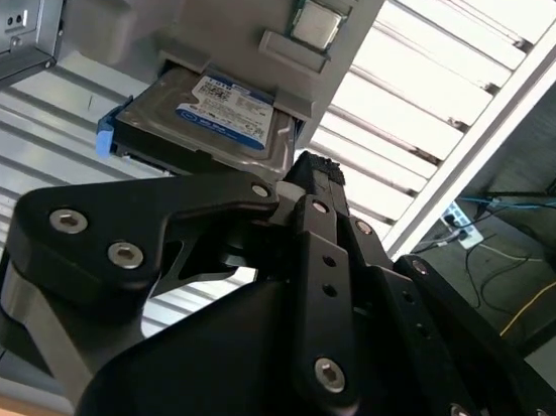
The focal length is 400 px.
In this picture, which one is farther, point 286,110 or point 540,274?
point 540,274

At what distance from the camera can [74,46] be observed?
0.664 feet

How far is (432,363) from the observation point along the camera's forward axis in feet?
0.247

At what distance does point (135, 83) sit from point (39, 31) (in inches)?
3.22

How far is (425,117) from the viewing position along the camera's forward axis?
35.8 centimetres

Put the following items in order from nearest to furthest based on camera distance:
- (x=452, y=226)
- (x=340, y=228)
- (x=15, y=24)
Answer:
(x=340, y=228)
(x=15, y=24)
(x=452, y=226)

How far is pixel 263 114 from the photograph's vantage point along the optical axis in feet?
0.982

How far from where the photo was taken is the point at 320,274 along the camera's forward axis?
0.087 m

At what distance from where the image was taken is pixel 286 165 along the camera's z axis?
0.251m

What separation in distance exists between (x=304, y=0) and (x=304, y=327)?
28.7 cm

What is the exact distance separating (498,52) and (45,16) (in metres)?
0.372

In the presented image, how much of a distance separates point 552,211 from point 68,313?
154.7cm

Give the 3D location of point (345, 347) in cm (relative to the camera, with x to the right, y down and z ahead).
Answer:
(1.2, 2.5, 7.1)

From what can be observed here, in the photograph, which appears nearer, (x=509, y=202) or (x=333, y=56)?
(x=333, y=56)

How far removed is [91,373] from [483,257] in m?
1.615

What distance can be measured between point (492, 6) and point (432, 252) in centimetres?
127.5

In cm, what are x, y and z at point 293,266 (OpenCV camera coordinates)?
(0.4, 1.4, 9.4)

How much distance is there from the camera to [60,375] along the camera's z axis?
70 millimetres

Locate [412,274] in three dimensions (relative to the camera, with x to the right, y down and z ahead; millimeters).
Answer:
(38, 19, 113)

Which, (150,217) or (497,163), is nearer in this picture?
(150,217)

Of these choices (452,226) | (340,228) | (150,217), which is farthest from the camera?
(452,226)

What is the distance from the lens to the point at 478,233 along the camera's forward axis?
138.6 cm

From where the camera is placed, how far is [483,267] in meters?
1.487
